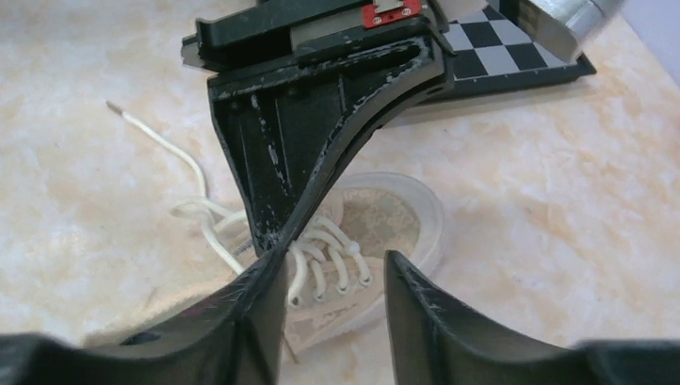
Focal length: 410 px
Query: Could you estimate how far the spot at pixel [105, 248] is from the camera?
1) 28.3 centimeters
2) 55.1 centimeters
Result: 1) 28.3 centimeters
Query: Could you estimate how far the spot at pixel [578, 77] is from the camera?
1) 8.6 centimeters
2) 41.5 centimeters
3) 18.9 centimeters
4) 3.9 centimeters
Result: 2) 41.5 centimeters
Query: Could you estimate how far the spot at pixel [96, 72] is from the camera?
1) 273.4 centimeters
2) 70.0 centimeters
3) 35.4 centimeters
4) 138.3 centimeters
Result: 3) 35.4 centimeters
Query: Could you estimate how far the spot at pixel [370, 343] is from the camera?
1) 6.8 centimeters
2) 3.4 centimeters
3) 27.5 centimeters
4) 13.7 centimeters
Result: 3) 27.5 centimeters
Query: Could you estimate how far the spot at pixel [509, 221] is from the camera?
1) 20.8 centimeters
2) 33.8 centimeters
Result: 2) 33.8 centimeters
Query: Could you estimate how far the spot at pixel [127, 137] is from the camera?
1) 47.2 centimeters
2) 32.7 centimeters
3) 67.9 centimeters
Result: 2) 32.7 centimeters
